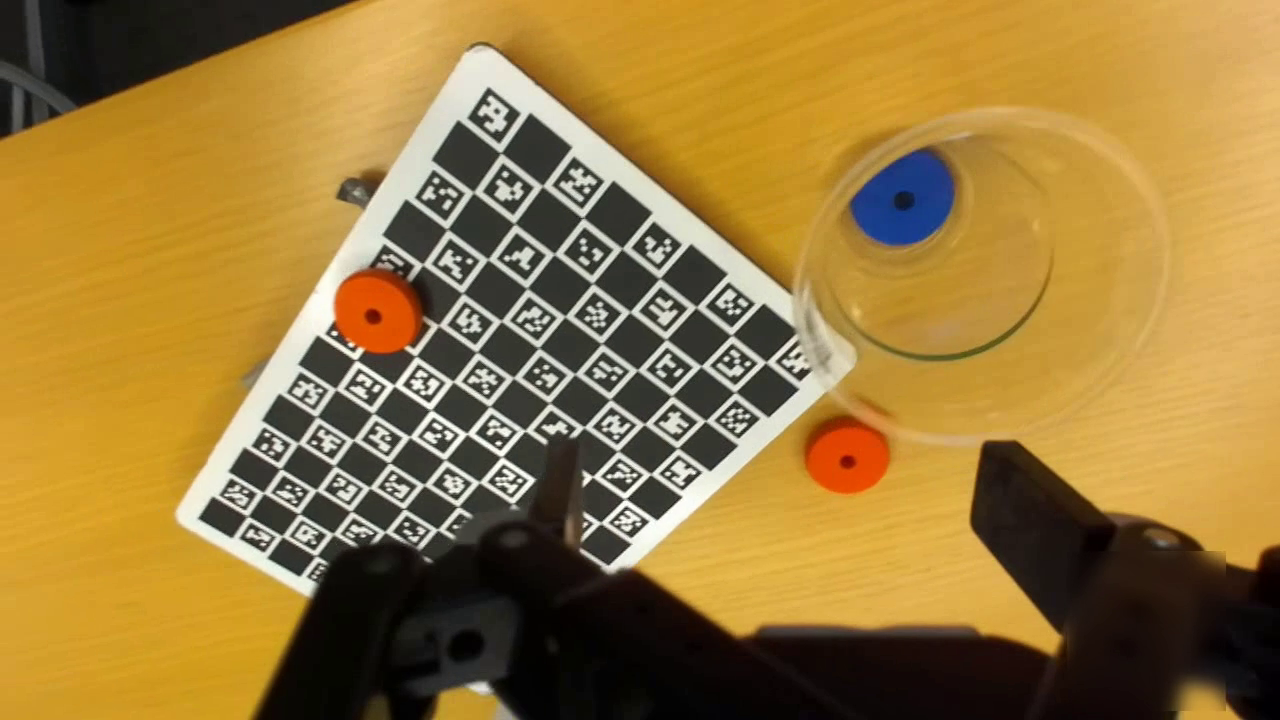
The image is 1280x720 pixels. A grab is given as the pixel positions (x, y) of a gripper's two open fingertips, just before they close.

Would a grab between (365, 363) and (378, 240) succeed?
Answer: Yes

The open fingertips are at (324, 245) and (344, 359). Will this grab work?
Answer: No

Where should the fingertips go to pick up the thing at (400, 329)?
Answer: [[327, 257], [435, 353]]

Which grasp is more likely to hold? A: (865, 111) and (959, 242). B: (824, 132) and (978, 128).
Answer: A

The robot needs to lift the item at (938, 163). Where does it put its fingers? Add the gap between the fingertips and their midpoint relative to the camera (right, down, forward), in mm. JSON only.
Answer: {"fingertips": [[801, 152], [988, 225]], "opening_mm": 80, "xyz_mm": [100, -69, 290]}

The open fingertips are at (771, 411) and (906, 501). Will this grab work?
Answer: No

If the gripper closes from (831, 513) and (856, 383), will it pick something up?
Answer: Yes

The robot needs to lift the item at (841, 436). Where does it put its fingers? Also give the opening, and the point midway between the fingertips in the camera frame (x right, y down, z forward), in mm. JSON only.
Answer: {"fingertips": [[784, 464], [914, 437]], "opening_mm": 60, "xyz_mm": [95, 40, 342]}

